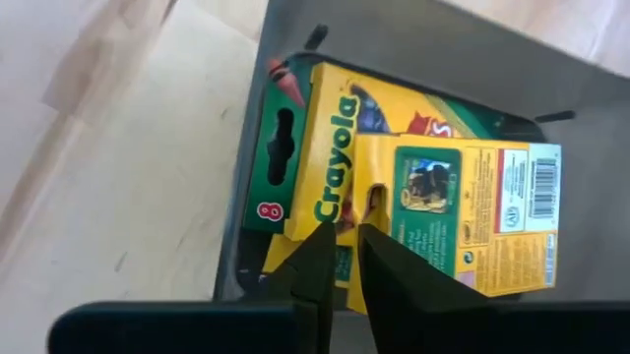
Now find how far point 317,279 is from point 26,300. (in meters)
0.15 m
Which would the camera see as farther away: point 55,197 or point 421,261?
Point 55,197
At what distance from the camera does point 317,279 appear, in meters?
0.07 m
